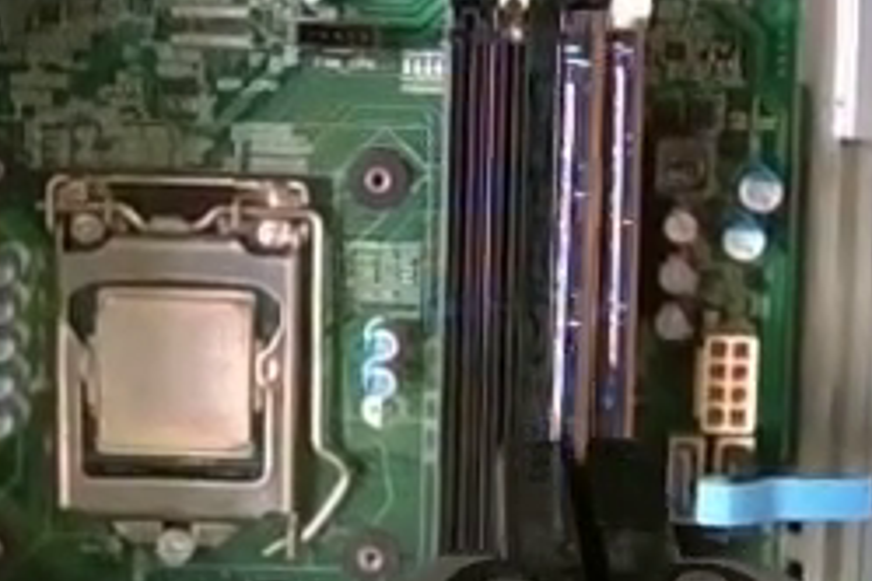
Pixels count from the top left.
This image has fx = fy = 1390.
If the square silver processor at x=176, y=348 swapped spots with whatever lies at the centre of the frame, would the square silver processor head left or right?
Right
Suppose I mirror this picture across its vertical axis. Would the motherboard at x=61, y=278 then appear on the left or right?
Right
